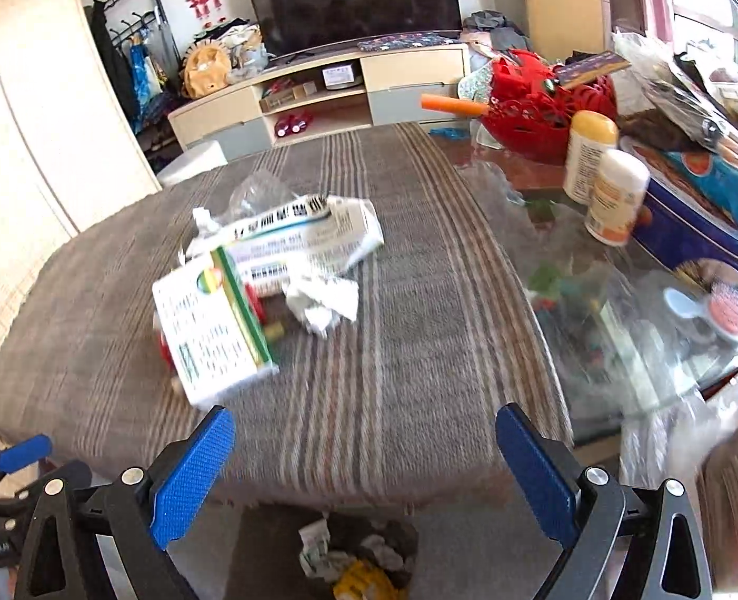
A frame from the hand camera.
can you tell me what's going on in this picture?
a gripper with blue pads is facing a striped, cloth-covered surface with a box, a white package and a crumpled tissue on it, in a cluttered living room with a tv at the back.
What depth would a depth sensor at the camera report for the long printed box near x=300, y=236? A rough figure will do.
26 cm.
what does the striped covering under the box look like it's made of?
woven fabric
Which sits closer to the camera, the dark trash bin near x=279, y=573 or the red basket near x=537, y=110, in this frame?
The red basket.
